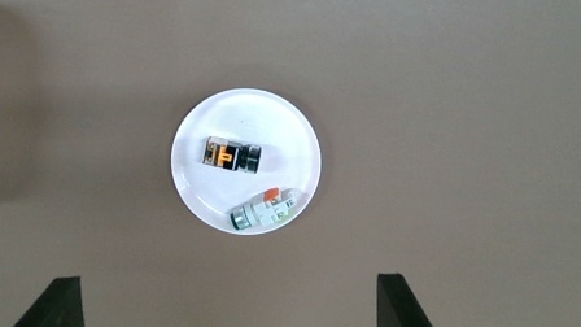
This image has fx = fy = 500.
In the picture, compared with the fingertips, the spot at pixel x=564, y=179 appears higher.
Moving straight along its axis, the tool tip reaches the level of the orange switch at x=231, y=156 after 44 cm.
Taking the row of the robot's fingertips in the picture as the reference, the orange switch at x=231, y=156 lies above it.
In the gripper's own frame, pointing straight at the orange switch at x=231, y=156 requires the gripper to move down.
